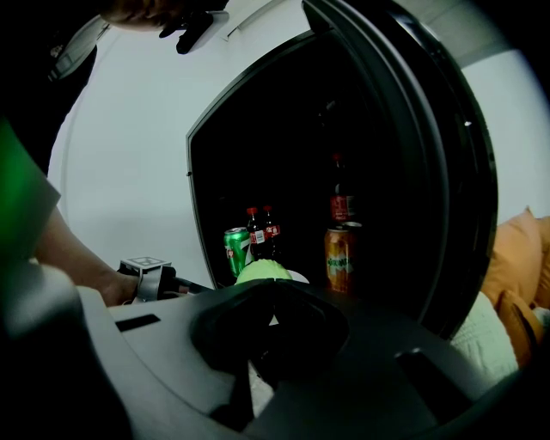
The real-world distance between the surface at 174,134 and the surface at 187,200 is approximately three hundred thirty-five millimetres.
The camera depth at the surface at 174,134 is four hundred fifty-three millimetres.
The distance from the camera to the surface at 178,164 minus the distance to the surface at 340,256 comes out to three hundred seven millimetres.
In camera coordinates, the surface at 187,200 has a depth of five hundred one millimetres.
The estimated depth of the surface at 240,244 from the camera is two hundred eighty-one millimetres.
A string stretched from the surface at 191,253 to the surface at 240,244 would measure three hundred sixty-seven millimetres.
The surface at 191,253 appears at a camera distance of four hundred ninety-three millimetres.
